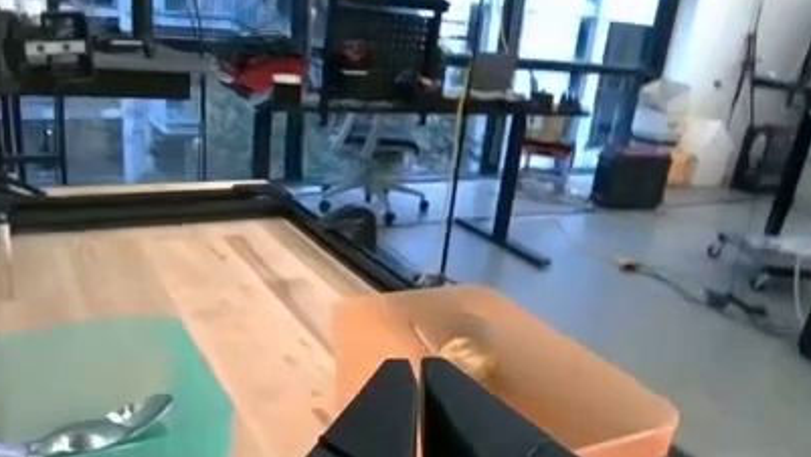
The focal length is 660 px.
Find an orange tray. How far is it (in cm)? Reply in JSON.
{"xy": [607, 417], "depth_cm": 36.7}
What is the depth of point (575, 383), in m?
0.393
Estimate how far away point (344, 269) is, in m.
0.672
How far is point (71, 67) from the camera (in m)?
0.551
